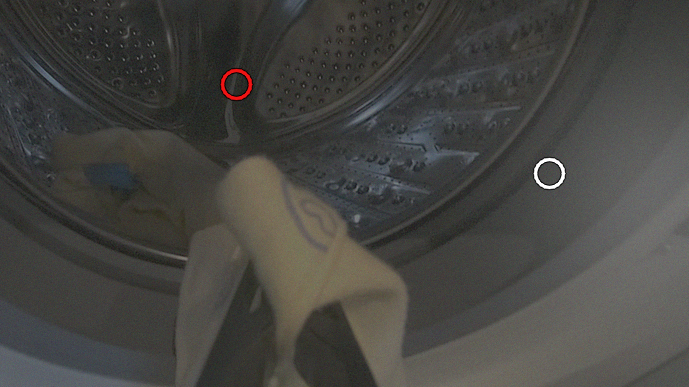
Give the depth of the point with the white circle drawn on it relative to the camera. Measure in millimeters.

The point with the white circle drawn on it sits about 236 millimetres away.

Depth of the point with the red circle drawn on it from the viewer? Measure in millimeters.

Approximately 512 millimetres.

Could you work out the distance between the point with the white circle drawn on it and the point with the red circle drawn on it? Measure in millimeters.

My estimate is 386 millimetres.

